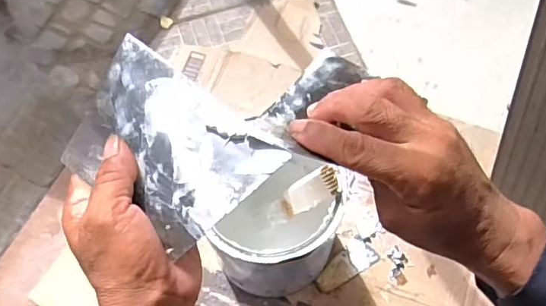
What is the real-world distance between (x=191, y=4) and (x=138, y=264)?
0.708 m

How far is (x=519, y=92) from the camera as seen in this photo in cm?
45.2

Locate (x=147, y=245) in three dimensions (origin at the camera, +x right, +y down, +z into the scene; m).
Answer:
(-0.075, 0.056, 0.300)

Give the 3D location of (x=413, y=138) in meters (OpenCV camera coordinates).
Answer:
(0.083, -0.008, 0.298)

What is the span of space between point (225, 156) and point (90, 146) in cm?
10.0

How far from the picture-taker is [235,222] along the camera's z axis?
0.703 m

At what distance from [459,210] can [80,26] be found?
0.805m

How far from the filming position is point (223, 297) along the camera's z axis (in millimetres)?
684

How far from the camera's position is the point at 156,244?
30.5cm

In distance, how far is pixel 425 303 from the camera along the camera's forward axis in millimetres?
678

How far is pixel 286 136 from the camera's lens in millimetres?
323

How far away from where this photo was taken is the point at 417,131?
299 mm

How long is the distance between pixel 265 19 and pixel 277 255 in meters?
0.511

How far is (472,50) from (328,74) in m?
0.531

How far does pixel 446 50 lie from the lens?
84.4cm

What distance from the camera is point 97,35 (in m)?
0.902

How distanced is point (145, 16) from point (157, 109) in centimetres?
61.9

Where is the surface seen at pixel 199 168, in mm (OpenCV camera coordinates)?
(-47, 11, 323)
